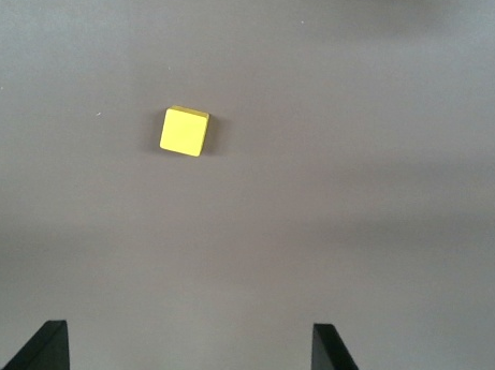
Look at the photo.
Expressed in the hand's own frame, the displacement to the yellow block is one inch to the left, three inches up and fourteen inches forward.
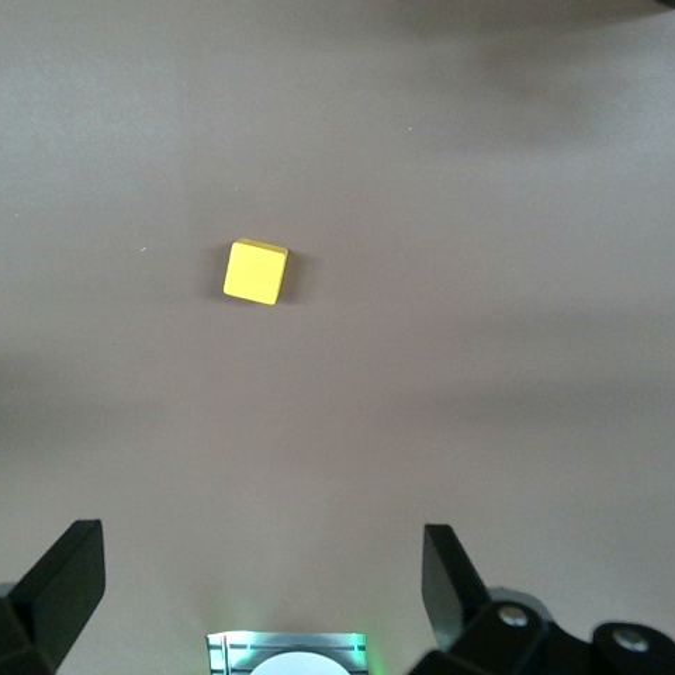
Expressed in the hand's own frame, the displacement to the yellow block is one inch to the left, three inches up and fourteen inches forward.
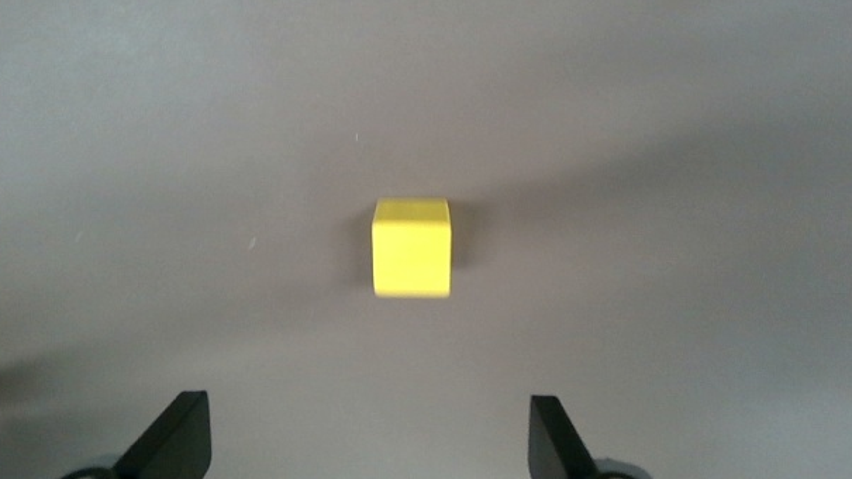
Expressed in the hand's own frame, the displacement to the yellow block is one inch to the right, one inch up and seven inches forward.
